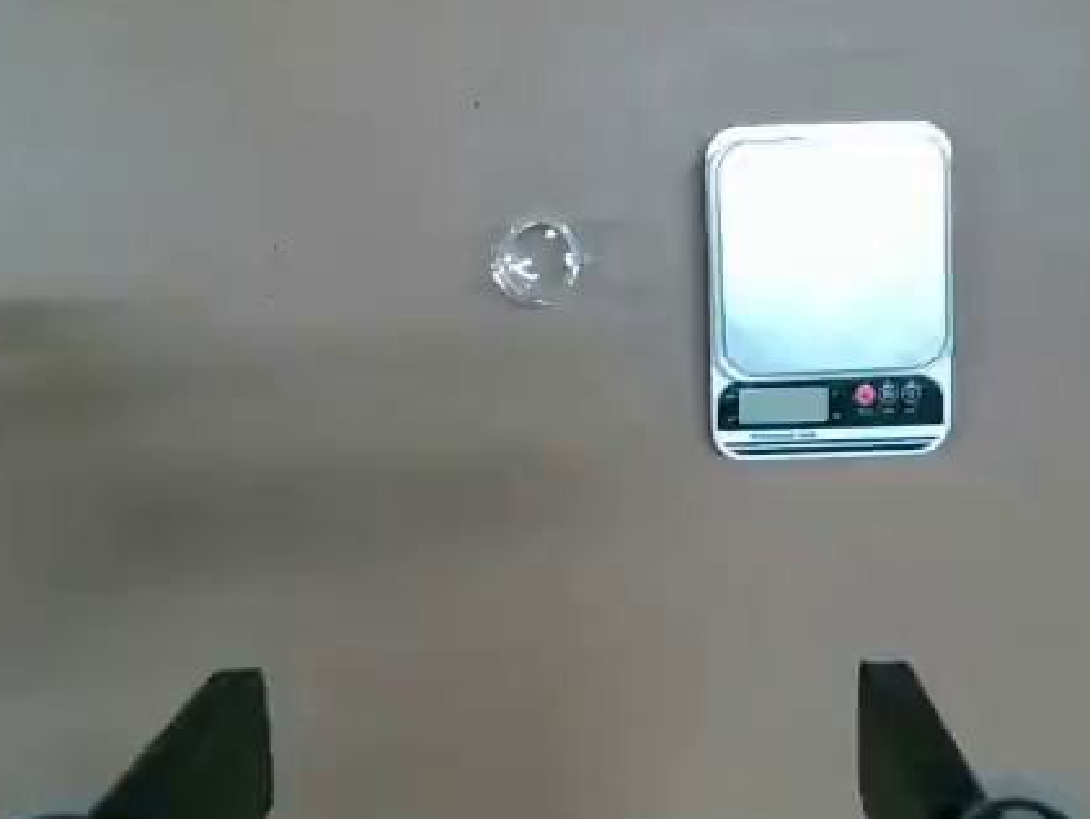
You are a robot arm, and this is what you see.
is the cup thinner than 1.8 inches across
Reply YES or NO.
NO
